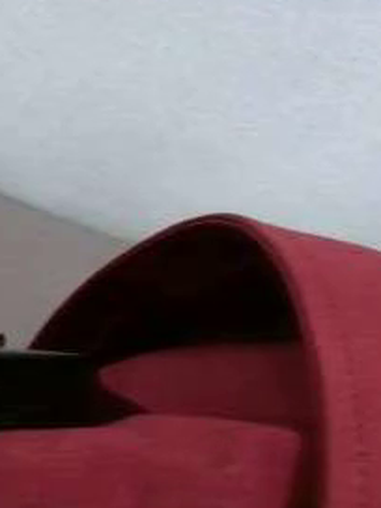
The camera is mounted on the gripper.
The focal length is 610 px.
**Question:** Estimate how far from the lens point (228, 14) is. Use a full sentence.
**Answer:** The camera's distance to point (228, 14) comes out to 569 millimetres.

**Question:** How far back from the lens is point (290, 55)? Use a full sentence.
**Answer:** Point (290, 55) appears at a camera distance of 596 millimetres.

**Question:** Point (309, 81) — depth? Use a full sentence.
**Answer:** The distance from the camera to point (309, 81) is 614 millimetres.

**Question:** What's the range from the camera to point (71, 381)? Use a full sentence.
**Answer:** Point (71, 381) sits 121 millimetres from the camera.

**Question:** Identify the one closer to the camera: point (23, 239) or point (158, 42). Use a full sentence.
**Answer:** Comparing point (23, 239) with point (158, 42), the nearer to the camera is point (158, 42).

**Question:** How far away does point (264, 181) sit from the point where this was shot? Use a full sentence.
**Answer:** Seen from the camera, point (264, 181) lies at a depth of 696 millimetres.

